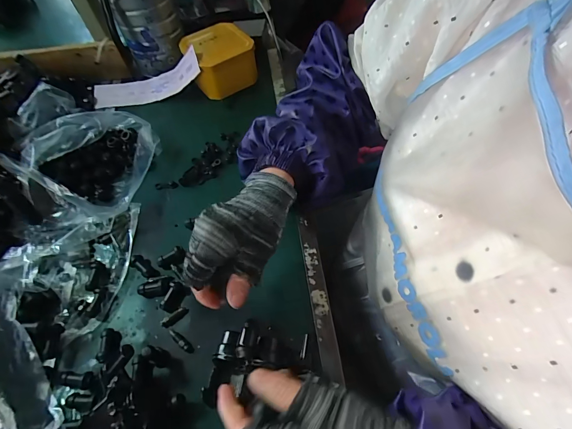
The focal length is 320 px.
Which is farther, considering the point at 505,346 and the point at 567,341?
the point at 505,346

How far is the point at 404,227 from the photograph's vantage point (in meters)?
0.250

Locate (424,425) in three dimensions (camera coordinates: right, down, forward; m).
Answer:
(0.080, 0.121, 0.183)

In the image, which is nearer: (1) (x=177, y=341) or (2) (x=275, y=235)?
(2) (x=275, y=235)

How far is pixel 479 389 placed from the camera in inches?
8.17

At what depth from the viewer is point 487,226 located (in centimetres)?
19.4

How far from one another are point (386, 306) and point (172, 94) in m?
0.469

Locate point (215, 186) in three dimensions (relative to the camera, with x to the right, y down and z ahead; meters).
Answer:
(-0.096, -0.039, 0.438)

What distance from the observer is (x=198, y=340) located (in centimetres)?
33.7

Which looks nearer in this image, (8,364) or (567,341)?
(567,341)

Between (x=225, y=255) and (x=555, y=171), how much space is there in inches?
8.06

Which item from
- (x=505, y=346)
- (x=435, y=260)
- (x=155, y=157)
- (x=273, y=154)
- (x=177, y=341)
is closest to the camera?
(x=505, y=346)

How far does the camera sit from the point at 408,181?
241 millimetres

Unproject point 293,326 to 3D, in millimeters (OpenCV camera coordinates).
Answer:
(8, 119, 340)

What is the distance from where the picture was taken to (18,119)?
435 millimetres

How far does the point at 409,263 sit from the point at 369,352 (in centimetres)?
20.0

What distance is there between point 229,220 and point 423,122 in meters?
0.167

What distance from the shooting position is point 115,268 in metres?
0.378

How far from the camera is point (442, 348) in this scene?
0.228m

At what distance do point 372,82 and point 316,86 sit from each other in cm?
6.1

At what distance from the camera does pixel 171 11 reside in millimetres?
511

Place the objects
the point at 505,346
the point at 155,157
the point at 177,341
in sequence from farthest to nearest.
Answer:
the point at 155,157 > the point at 177,341 > the point at 505,346

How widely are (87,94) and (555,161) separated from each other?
2.058ft
